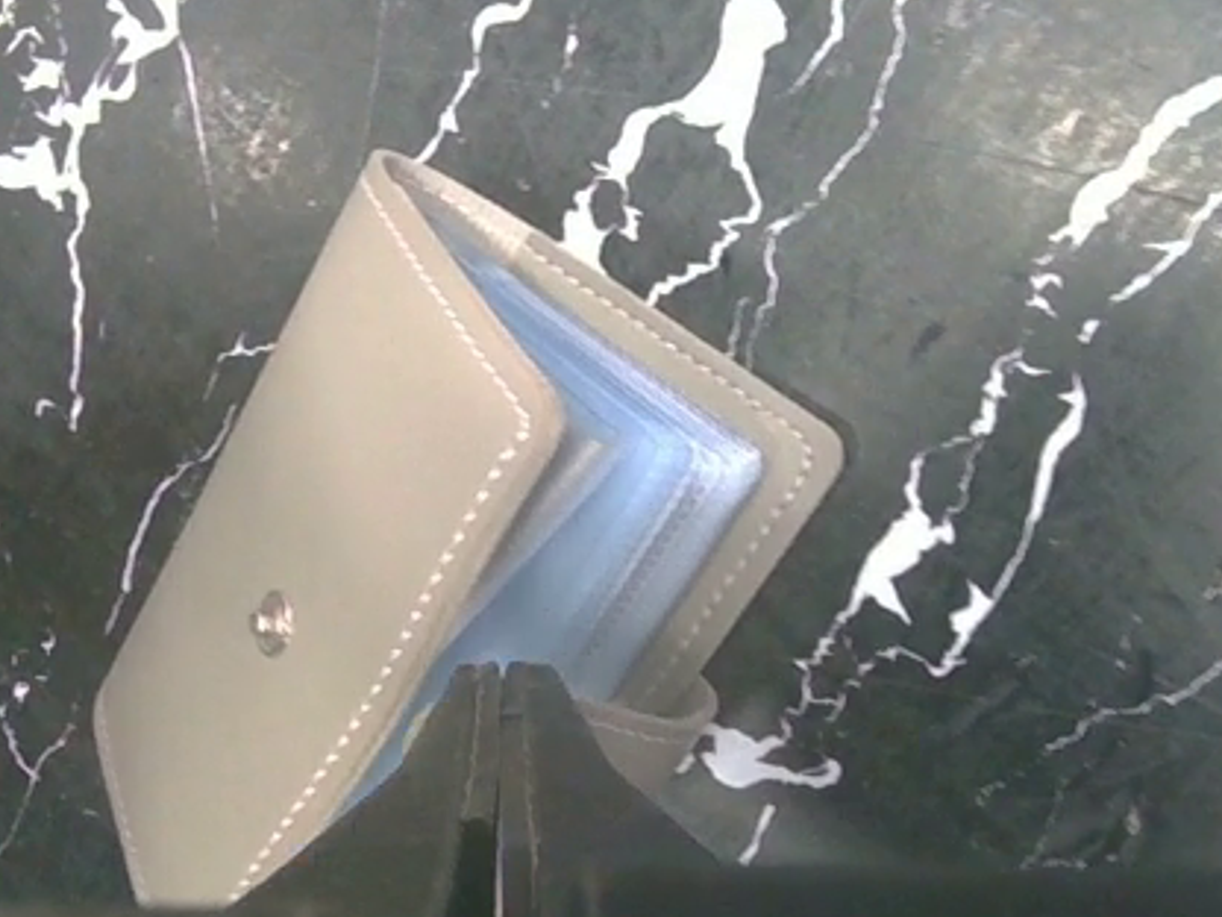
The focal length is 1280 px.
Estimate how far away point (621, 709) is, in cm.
18.7
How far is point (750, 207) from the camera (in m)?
0.18
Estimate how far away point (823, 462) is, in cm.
18.0
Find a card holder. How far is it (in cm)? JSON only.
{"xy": [515, 483], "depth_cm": 14.0}
